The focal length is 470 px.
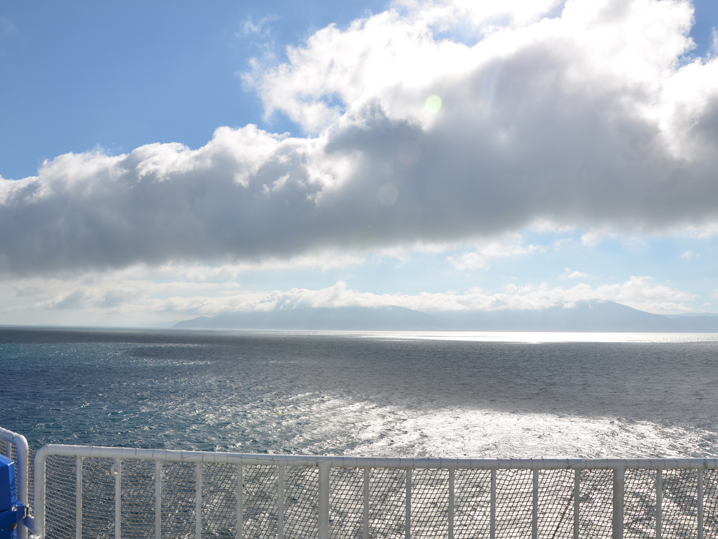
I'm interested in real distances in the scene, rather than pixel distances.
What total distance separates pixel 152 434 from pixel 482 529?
18.4 metres

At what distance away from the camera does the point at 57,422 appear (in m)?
24.9

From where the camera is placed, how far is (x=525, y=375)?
60440mm

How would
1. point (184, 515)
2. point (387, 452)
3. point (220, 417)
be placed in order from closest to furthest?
1. point (184, 515)
2. point (387, 452)
3. point (220, 417)

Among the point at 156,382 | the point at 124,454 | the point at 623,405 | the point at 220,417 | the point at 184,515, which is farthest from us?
the point at 156,382

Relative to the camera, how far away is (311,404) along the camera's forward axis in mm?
32587

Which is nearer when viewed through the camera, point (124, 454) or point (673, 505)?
point (124, 454)

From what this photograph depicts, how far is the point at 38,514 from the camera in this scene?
3.43 meters

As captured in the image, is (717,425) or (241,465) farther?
(717,425)

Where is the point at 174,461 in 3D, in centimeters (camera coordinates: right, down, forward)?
(-137, 143, 346)

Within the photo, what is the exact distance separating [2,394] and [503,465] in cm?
4427

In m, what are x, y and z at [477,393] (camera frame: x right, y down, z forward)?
(10.45, 10.98, 41.92)

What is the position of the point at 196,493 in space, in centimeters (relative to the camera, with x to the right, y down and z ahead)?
(-118, 163, 338)

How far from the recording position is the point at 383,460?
3454mm

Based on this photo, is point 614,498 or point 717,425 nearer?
point 614,498

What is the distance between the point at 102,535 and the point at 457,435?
17.0 meters

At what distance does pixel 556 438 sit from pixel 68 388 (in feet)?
128

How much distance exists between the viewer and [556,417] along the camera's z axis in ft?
98.9

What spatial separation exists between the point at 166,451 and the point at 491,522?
8.09ft

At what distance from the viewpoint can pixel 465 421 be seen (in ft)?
91.3

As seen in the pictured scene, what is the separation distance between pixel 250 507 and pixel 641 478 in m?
11.4

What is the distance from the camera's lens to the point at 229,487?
1237cm

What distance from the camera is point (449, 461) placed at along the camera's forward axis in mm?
3393
